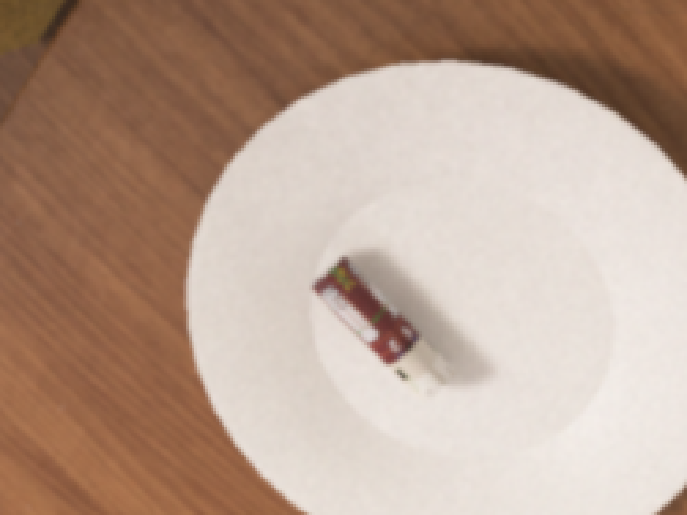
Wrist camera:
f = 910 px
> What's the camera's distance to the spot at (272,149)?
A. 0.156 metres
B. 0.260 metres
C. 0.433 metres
B.
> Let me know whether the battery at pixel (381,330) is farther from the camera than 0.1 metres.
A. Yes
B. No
A.
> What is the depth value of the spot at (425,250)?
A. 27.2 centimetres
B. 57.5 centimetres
A.
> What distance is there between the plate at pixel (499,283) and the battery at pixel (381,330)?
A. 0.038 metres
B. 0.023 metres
A.
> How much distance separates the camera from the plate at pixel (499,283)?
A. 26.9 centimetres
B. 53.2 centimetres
A.
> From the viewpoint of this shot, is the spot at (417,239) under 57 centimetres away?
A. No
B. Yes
B.
